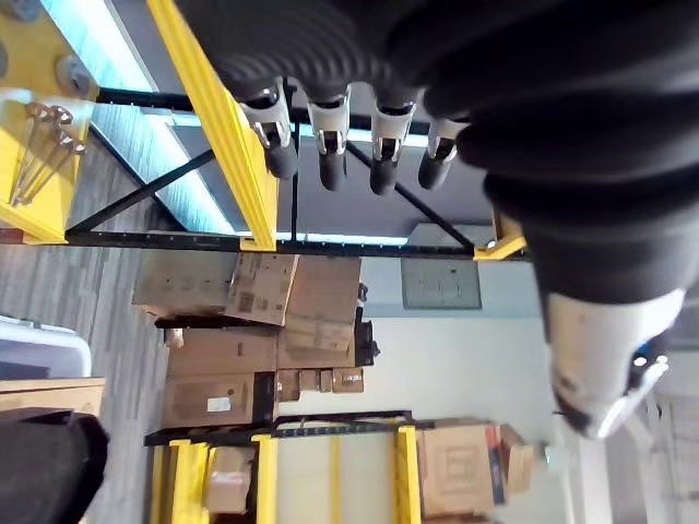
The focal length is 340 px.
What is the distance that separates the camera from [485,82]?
7.4 centimetres

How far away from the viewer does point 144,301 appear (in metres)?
1.216

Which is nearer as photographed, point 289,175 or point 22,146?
point 289,175

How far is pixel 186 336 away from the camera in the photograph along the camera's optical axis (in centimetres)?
152.0

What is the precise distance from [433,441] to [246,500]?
0.863 meters

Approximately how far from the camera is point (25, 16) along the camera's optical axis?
585 millimetres

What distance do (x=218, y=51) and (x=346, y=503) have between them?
216.2 centimetres

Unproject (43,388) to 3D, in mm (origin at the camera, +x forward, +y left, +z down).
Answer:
(344, 319, 107)

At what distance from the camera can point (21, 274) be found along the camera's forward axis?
0.789m

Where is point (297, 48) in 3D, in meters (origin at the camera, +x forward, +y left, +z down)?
(0.074, 0.013, -0.051)

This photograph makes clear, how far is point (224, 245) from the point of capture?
2.755 ft

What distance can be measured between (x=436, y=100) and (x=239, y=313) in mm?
1273

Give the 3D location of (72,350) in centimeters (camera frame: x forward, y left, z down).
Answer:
(46.5, 39.0, 9.4)

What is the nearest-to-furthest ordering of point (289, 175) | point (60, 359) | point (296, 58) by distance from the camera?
point (296, 58)
point (289, 175)
point (60, 359)

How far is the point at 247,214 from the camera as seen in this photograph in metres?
0.616

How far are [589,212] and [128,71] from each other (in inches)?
55.50

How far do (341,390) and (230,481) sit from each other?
63.1cm

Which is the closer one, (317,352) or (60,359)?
(60,359)

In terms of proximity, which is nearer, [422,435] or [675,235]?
[675,235]

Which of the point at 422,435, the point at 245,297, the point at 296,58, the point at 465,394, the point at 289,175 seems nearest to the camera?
the point at 296,58

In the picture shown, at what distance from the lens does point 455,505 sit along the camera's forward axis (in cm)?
160.1

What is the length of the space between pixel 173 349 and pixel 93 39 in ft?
3.710

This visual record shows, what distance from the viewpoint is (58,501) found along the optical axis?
34.8 cm
